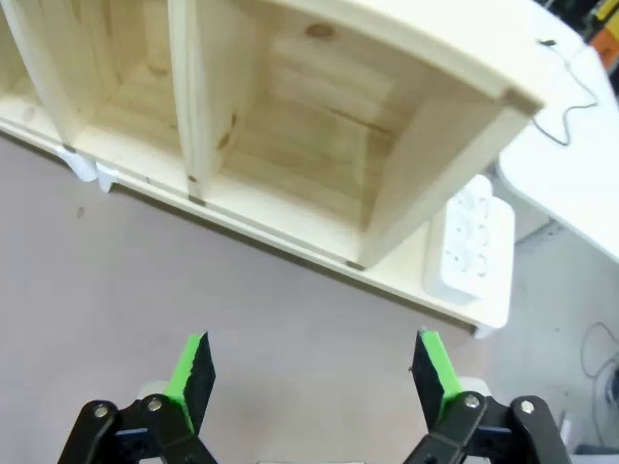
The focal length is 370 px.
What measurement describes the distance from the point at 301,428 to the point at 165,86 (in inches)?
18.03

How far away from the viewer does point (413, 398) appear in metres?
0.42

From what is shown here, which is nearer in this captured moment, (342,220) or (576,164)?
(342,220)

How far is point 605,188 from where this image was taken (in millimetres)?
722

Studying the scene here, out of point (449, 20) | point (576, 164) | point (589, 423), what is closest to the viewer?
point (449, 20)

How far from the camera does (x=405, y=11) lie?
156 mm

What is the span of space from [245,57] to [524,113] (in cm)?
25.0

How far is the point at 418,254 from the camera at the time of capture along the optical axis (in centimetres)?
44.2

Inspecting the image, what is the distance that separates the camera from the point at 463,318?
0.43 metres

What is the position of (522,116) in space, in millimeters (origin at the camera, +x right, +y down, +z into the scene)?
(114, -63, 170)

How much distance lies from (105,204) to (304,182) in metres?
0.26

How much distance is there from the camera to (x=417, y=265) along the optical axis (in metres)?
0.43

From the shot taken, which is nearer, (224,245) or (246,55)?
(246,55)

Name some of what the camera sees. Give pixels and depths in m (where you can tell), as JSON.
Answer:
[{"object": "thin dark cord", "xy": [570, 72]}, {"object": "white power strip", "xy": [469, 247], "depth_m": 0.414}]

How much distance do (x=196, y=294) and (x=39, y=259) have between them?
218mm

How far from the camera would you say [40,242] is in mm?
392

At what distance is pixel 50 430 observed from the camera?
0.31 m

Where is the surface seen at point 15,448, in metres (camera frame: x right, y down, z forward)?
(-0.352, 0.258, 0.284)
